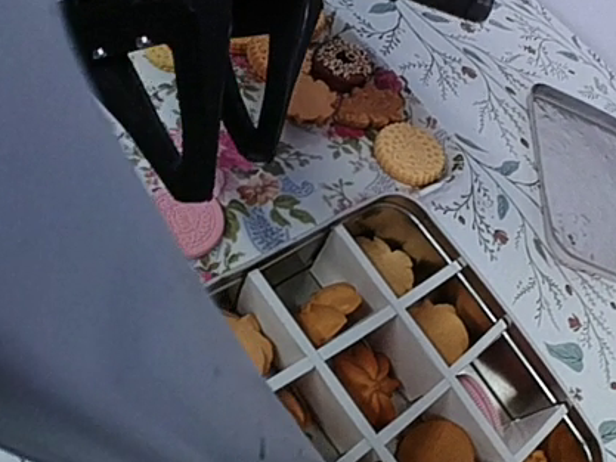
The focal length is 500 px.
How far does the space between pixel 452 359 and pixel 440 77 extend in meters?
0.247

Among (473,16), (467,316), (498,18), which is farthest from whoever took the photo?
(498,18)

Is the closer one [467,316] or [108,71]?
[108,71]

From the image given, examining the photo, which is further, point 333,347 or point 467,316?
point 467,316

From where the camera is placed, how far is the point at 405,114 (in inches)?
13.65

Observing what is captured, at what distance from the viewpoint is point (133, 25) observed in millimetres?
143

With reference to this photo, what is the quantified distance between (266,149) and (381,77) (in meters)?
0.168

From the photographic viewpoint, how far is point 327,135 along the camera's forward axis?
12.71 inches

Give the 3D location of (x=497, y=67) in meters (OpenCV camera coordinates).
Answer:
(0.174, -0.150, 0.424)

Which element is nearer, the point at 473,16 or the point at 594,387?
the point at 473,16

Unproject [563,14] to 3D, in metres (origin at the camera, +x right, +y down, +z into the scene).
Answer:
(0.311, -0.263, 0.518)

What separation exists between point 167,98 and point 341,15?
7.21 inches

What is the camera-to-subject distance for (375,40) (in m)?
0.396

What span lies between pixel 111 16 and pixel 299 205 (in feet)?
0.546

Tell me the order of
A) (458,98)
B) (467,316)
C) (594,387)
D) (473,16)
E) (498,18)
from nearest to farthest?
(473,16)
(467,316)
(594,387)
(458,98)
(498,18)

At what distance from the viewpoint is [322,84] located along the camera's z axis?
0.325 meters

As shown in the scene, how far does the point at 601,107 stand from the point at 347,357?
403 millimetres

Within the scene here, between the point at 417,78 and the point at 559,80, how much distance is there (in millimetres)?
179

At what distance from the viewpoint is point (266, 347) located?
21.1cm

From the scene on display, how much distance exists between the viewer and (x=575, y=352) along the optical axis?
288 mm

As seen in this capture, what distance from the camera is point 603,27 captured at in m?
0.486

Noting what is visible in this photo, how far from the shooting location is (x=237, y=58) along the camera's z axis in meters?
0.341

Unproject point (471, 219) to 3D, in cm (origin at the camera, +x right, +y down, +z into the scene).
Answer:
(10.8, -0.8, 32.1)
